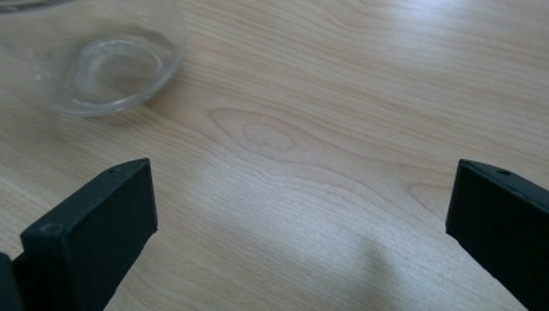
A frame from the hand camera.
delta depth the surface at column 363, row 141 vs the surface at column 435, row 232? 2.0 cm
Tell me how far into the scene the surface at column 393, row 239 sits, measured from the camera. 12.2 cm
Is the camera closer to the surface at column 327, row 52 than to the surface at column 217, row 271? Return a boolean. False
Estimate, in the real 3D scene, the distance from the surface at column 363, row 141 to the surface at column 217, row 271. 8.7 cm
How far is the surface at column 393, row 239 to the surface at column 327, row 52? 10.7 cm
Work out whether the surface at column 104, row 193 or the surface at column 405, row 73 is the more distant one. The surface at column 405, row 73
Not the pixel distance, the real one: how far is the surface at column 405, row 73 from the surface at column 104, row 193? 15.8 cm
